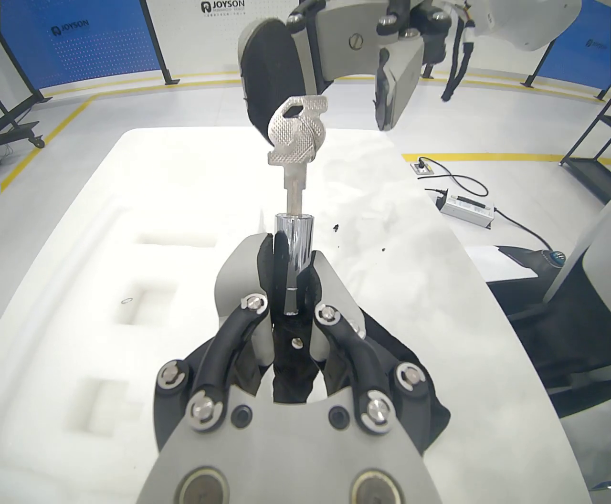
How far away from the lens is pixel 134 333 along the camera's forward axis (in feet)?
0.659

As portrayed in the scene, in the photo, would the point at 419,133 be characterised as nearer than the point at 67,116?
Yes

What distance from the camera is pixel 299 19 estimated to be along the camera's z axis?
11.9cm

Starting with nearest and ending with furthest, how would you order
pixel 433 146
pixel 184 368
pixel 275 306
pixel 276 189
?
pixel 184 368 → pixel 275 306 → pixel 276 189 → pixel 433 146

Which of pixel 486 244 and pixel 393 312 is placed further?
pixel 486 244

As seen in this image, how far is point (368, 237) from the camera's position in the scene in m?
0.335

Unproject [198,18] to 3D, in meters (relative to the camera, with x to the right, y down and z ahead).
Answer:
(-0.909, -2.309, 2.041)

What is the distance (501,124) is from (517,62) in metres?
1.673

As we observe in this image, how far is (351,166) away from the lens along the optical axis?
44.4 centimetres

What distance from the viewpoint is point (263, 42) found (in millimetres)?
97

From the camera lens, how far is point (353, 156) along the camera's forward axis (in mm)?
467

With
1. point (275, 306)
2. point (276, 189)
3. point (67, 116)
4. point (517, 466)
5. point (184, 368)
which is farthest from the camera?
point (67, 116)

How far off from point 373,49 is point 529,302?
0.760m

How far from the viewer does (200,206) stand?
301 mm

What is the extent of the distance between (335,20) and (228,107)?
234.3 centimetres

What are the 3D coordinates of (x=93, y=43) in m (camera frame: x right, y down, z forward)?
(-2.040, -2.193, 2.063)

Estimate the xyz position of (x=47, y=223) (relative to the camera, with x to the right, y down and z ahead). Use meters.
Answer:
(-1.327, -0.180, 1.150)

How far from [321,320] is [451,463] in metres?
0.220

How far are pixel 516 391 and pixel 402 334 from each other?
125 mm

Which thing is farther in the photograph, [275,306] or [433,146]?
[433,146]

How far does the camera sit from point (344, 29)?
12.1 cm

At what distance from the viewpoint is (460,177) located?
1459 mm

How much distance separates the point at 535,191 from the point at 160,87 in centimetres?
351.3
